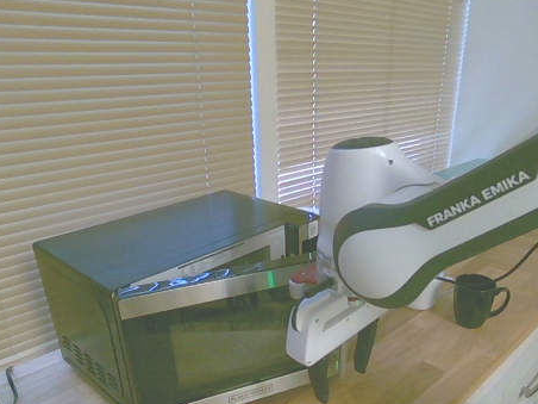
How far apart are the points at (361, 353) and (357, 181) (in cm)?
29.1
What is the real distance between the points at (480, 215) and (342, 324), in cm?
26.6
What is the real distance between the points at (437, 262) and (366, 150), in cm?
16.1
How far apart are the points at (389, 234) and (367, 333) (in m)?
0.295
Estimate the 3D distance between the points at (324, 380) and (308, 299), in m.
0.138
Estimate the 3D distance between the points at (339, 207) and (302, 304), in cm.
11.7
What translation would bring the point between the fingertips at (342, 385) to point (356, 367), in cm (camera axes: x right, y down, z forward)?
2.4, -2.0, 2.6
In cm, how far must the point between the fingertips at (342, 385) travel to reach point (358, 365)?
4.2
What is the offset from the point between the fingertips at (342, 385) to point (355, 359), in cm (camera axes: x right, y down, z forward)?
2.1, -3.3, 2.2
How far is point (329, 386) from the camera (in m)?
0.636
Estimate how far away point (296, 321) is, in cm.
54.3
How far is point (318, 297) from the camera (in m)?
0.560
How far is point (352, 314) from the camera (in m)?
0.605
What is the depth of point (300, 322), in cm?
54.8
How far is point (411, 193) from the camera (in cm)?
47.2
